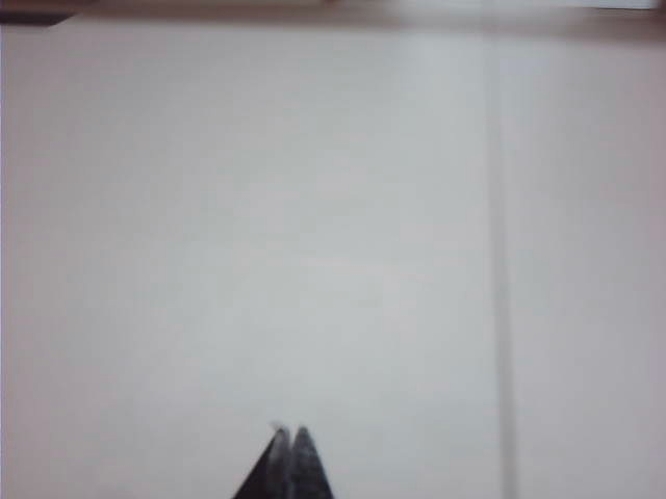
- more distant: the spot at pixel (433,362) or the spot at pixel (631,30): the spot at pixel (631,30)
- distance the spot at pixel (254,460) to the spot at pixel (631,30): 58.4 centimetres
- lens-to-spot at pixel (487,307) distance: 23.8 centimetres
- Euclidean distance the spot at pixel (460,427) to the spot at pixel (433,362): 3.2 centimetres
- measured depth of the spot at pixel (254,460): 18.5 centimetres
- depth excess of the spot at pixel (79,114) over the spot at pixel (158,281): 14.6 centimetres
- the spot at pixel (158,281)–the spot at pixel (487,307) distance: 17.4 centimetres
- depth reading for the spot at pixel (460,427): 19.2 centimetres
